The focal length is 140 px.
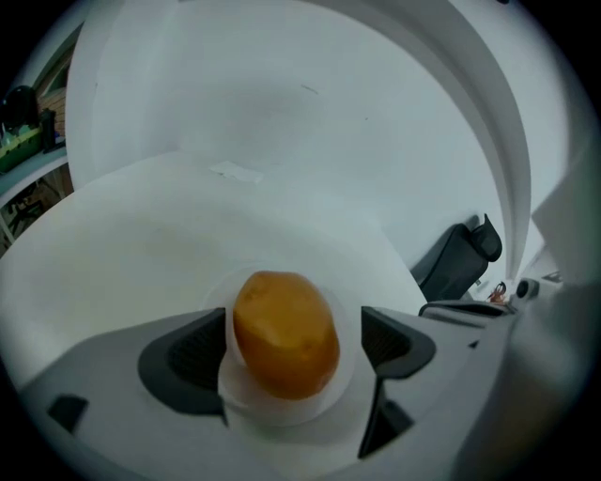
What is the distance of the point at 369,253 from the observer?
0.328 meters

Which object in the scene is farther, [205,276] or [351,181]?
[351,181]

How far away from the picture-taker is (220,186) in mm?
264

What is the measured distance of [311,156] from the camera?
0.384m

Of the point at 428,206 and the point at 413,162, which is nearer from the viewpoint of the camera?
the point at 413,162

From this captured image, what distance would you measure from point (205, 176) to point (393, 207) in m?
0.603

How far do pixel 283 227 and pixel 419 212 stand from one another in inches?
22.54

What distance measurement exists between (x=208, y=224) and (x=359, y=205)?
0.461m

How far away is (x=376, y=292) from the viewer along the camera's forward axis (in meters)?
0.233

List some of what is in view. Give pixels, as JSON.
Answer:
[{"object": "black chair", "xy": [460, 254]}, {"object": "small white plate", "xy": [282, 410]}]

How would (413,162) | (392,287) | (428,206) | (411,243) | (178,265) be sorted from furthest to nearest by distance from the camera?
(411,243), (428,206), (413,162), (392,287), (178,265)

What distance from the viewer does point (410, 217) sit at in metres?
0.494

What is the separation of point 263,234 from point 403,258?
73.6 centimetres

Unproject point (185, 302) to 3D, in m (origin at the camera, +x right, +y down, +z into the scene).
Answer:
(-0.106, 0.058, 0.102)

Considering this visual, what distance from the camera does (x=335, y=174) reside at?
41.4 cm

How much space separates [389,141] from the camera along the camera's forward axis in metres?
0.336

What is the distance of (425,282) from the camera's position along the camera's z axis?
0.605 metres

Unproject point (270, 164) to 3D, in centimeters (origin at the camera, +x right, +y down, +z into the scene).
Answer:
(-9.2, -23.1, 40.1)
